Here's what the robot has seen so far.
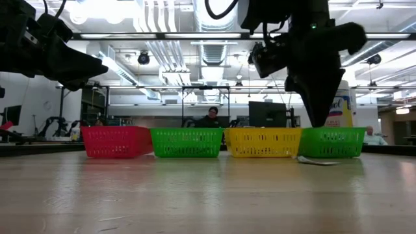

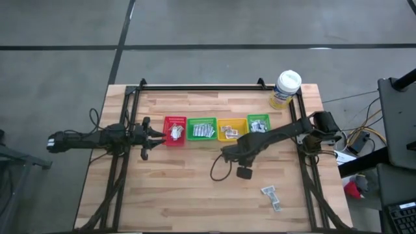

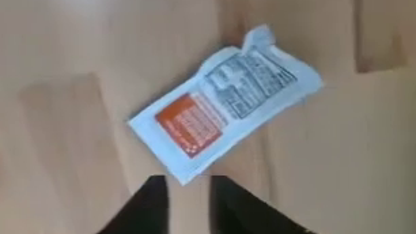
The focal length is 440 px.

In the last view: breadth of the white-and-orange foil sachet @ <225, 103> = 1.2 inches
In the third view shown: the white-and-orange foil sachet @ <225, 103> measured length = 2.3 inches
